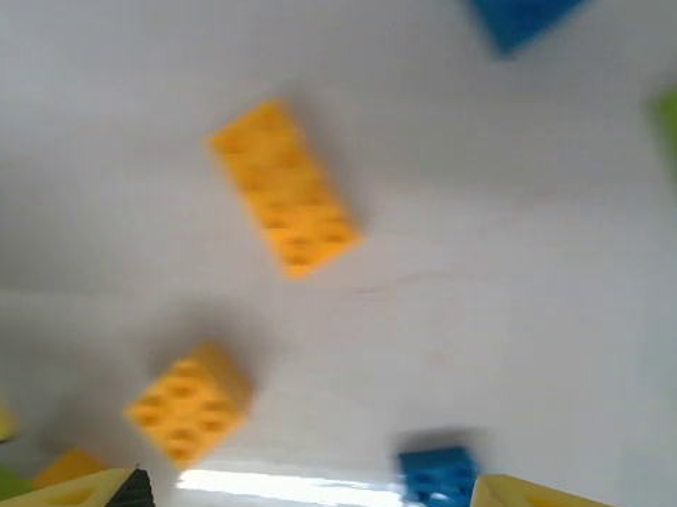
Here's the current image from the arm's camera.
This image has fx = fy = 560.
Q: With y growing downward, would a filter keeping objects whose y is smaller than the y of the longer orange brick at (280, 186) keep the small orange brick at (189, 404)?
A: No
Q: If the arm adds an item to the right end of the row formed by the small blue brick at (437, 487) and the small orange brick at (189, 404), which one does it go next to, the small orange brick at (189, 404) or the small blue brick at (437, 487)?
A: The small blue brick
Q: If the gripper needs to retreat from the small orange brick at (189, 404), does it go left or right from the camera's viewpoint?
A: Right
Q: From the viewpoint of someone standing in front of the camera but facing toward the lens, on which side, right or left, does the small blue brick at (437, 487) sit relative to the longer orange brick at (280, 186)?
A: Left
